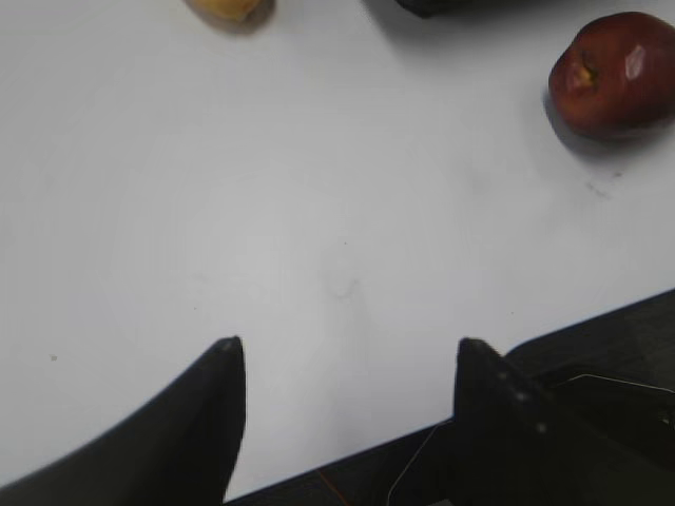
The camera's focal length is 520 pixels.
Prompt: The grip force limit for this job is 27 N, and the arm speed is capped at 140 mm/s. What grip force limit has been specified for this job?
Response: 27 N

Prompt: From the camera, how far is point (369, 78) (centimetres)? Roughly is fine.
Response: 35 cm

Prompt: How far back from the lens is the red apple at (616, 72) (centimetres)? Roughly is fine.
Response: 28 cm

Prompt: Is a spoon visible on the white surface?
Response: No, there is no spoon visible on the white surface.

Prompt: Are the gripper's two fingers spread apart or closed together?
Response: Spread apart

Prompt: Which of point (203, 422) and point (412, 351) is the camera farther from?
Response: point (412, 351)

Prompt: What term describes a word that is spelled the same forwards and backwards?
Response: Such a word is called a palindrome.

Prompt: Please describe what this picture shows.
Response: The picture shows a white surface viewed from above between two dark gripper fingers, with a red, apple-like fruit at the upper right and partly visible yellowish and black objects along the top edge.

